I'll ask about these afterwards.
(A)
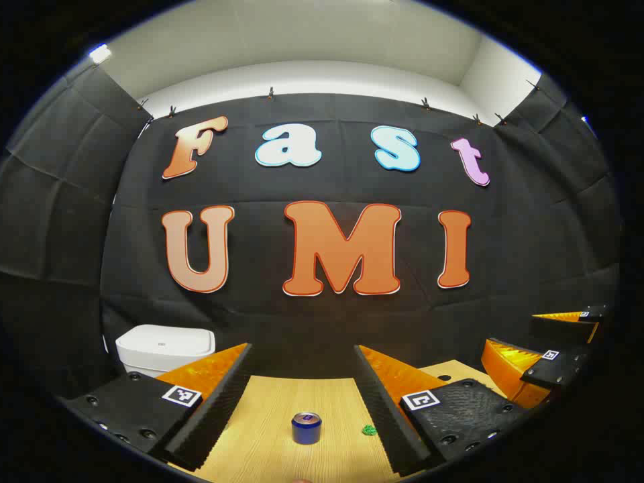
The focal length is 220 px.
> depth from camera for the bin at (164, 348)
28.9 cm
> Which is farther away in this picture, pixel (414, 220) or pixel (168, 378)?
pixel (414, 220)
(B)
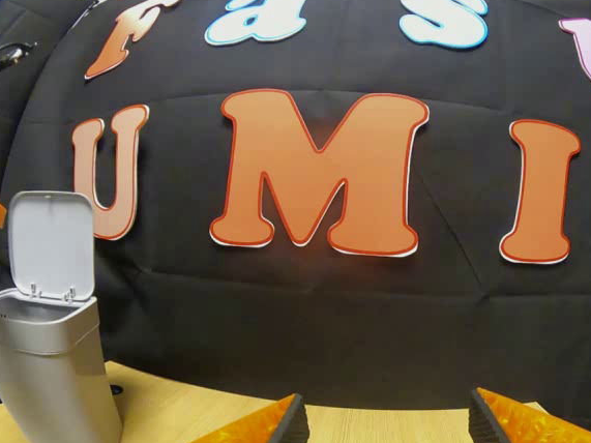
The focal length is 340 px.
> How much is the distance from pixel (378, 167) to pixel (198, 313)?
46.2 cm
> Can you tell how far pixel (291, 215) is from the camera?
55.3 cm
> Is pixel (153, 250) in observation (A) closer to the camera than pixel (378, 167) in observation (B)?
no
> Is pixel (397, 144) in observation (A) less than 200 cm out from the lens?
yes
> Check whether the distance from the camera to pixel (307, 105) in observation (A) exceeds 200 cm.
no
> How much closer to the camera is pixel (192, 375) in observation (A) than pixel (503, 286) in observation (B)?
40.1 cm
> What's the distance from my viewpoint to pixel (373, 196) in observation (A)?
70.1 cm
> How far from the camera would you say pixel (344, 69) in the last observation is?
54.0 cm
